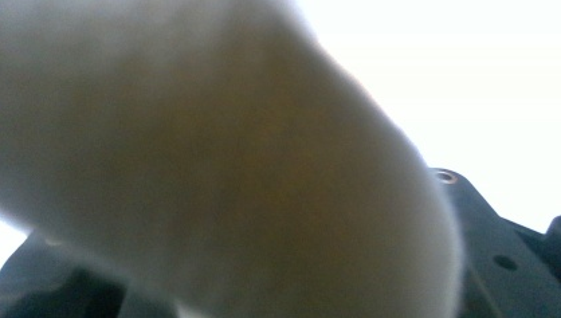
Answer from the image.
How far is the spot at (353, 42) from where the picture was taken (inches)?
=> Depth: 10.3 inches.
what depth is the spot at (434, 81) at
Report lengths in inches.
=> The spot at (434, 81) sits about 10.0 inches away.
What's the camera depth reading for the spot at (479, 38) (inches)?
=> About 10.9 inches.
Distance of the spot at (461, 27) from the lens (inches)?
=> That's 11.0 inches.
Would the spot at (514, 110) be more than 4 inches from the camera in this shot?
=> Yes
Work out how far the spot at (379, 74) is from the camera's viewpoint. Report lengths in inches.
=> The camera is 9.9 inches from the spot at (379, 74).
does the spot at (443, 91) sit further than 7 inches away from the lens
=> Yes
